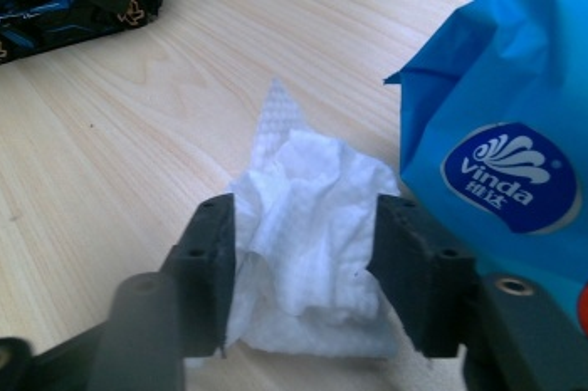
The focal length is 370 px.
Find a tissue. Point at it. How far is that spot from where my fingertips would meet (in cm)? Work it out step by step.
Where the fingertips would meet: pixel (302, 222), depth ≈ 11.2 cm
Tissue: pixel (309, 307), depth ≈ 8.4 cm
Forward = object depth − fingertip depth = 8.4 − 11.2 = -2.8 cm
Right of the fingertips ≈ 0.0 cm
Down from the fingertips ≈ 1.8 cm
Straight-line distance = √(forward² + right² + down²) = √((-2.8)² + 0.0² + 1.8²) = 3.3 cm
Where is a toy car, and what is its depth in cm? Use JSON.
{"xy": [5, 29], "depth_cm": 22.0}
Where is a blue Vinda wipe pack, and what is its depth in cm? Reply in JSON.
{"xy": [514, 155], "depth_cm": 9.1}
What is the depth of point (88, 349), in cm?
6.2
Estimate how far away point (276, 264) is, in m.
0.085
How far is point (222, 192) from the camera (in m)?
0.153
